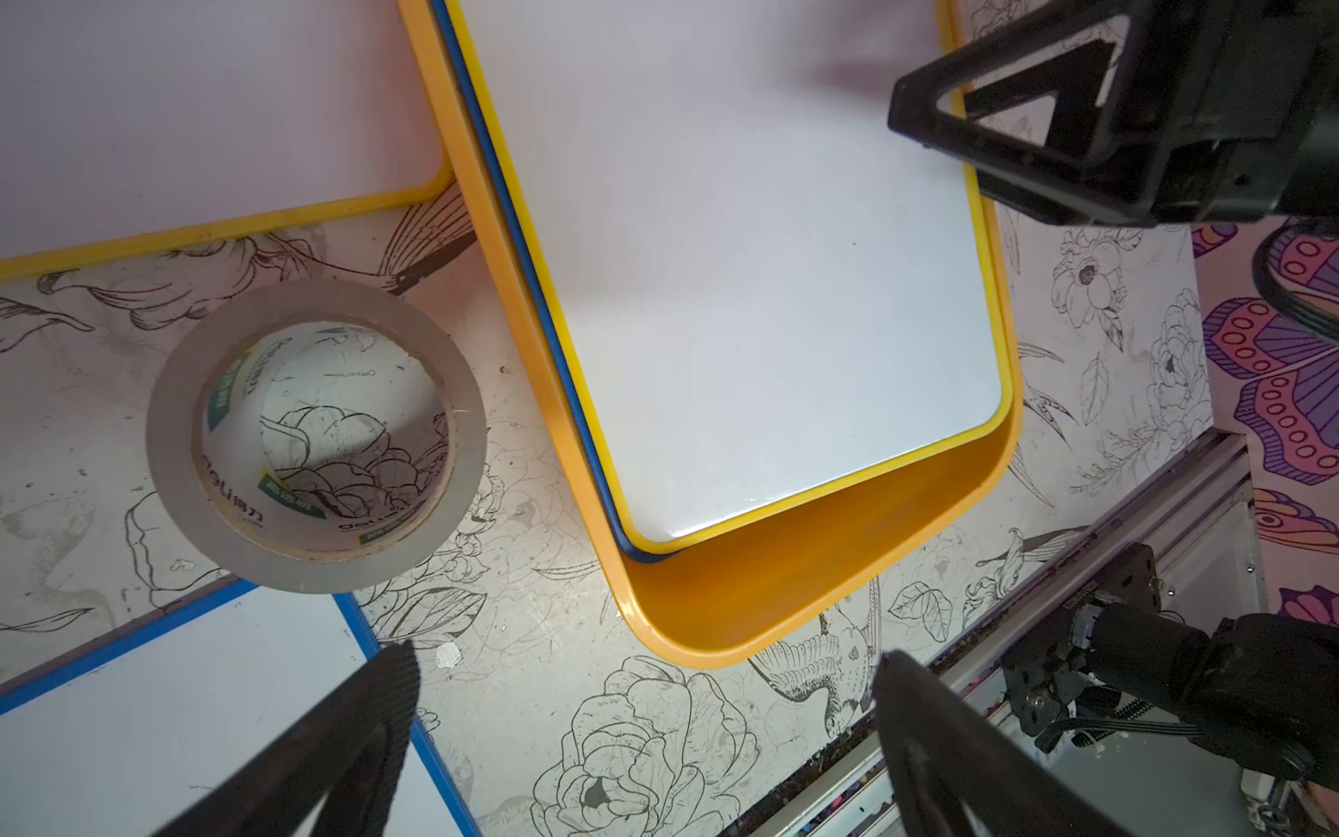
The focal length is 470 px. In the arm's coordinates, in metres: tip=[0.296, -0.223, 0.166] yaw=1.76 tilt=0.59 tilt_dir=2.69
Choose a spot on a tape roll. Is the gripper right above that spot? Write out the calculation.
Tape roll: pixel (179, 441)
Where the gripper would land: (536, 514)
Gap right in the image ~ -0.119 m
Gap up in the image ~ 0.041 m
Image right, in the arm's axes = (cos(yaw), sin(yaw)) = (cos(1.76), sin(1.76)) = (-0.188, 0.982)
Image up, in the arm's axes = (-sin(yaw), cos(yaw)) = (-0.982, -0.188)
Move = gap right * image right + gap up * image up = -0.119 * (-0.188, 0.982) + 0.041 * (-0.982, -0.188) = (-0.018, -0.125) m
Goal = tip + move = (0.296, -0.223) + (-0.018, -0.125) = (0.278, -0.348) m
Distance to move = sqrt((-0.018)**2 + (-0.125)**2) = 0.126 m
Lined up (within 0.02 m)? 0.126 >= 0.02, so no
